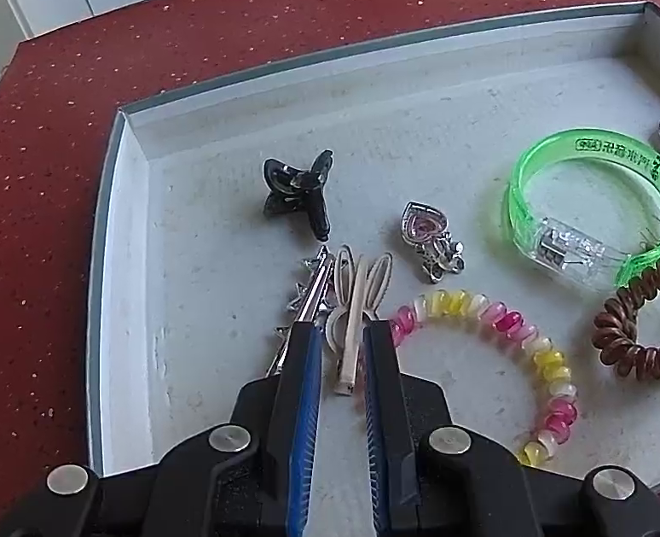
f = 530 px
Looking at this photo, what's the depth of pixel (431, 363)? ~17.6 centimeters
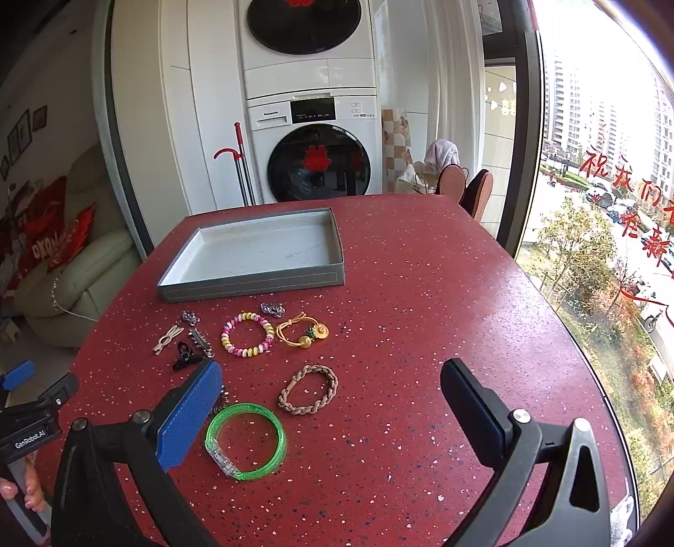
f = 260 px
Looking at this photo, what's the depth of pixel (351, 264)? ~40.5 centimeters
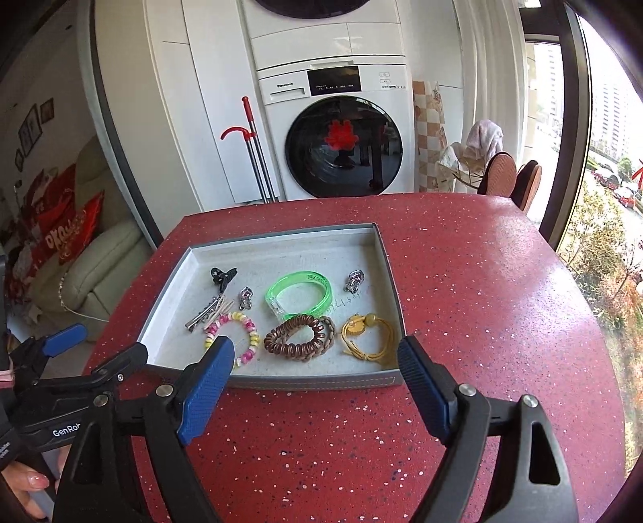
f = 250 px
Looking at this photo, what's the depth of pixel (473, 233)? ~33.2 centimeters
